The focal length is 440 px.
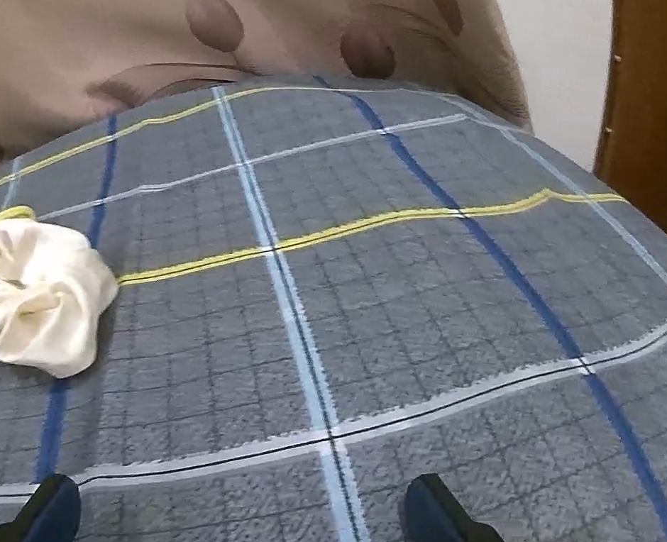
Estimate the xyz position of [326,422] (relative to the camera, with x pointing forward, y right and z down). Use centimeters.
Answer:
(13.7, -0.2, 4.9)

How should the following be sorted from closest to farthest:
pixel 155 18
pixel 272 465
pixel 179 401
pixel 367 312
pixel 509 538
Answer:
pixel 509 538, pixel 272 465, pixel 179 401, pixel 367 312, pixel 155 18

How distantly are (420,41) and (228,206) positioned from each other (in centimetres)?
34.1

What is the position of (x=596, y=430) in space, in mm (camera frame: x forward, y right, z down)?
(127, 96, 49)

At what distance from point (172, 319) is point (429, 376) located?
0.360 ft

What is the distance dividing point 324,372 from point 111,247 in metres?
0.155

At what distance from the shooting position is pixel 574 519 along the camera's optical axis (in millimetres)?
103

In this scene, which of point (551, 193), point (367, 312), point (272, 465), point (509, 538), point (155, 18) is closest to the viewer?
point (509, 538)

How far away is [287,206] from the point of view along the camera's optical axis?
0.812 ft

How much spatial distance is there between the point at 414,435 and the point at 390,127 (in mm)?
244

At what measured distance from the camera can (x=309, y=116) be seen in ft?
1.098

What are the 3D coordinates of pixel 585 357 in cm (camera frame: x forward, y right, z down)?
(15.3, 10.3, 2.8)

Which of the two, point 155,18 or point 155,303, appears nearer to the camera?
point 155,303

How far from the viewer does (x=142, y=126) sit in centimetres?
35.5

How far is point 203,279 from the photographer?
20.0 centimetres

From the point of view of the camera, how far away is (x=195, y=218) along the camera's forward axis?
24.6 cm

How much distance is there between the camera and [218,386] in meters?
0.151

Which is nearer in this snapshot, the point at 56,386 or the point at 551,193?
the point at 56,386

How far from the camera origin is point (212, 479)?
120 mm

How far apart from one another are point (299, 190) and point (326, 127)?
0.088 m

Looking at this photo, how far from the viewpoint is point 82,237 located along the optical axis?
0.181 m

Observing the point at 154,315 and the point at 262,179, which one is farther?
the point at 262,179

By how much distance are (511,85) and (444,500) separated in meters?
0.439
